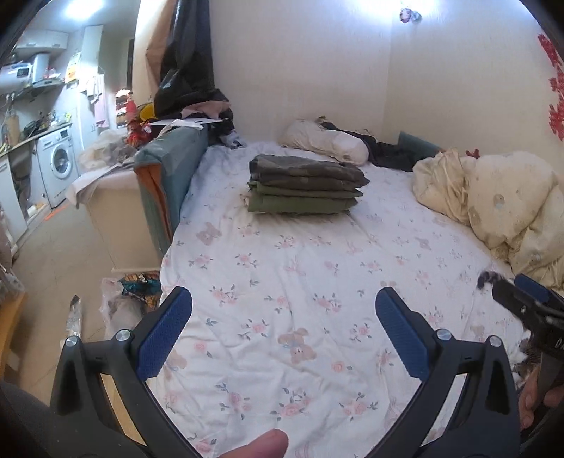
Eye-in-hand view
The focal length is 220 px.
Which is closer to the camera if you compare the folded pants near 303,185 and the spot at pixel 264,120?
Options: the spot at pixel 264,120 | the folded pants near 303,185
the folded pants near 303,185
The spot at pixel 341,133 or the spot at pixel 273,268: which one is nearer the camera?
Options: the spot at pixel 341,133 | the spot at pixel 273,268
the spot at pixel 273,268
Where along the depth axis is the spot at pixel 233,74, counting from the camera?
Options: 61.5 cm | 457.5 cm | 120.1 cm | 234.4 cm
120.1 cm
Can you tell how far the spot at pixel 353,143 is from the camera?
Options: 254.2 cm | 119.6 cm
119.6 cm
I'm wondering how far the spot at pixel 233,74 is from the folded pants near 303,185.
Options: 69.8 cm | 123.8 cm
123.8 cm
